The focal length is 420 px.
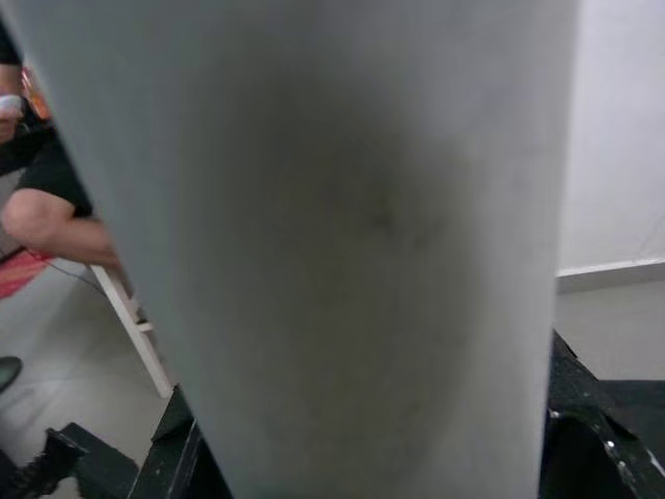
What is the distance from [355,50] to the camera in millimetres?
40

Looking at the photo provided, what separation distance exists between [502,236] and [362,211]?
18 millimetres

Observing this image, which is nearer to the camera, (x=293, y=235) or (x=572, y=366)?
(x=293, y=235)

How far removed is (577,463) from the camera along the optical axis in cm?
6.5

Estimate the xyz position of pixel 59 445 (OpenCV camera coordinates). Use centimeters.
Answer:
(-11.6, 8.5, 17.7)

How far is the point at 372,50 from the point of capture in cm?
4.0

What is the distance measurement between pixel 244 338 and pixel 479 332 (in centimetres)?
3.1

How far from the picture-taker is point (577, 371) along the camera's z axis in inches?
2.79

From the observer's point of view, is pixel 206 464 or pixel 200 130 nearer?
pixel 200 130

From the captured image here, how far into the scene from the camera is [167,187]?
4.7cm

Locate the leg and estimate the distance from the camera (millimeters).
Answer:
(343,250), 48 millimeters

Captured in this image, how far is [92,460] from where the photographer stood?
0.178 metres

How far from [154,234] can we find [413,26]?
37 mm

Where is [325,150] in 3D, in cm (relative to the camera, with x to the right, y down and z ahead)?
(-0.1, -1.0, 4.4)

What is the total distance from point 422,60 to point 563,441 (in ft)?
0.201

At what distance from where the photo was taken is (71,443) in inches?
7.02

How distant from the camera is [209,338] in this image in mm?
55
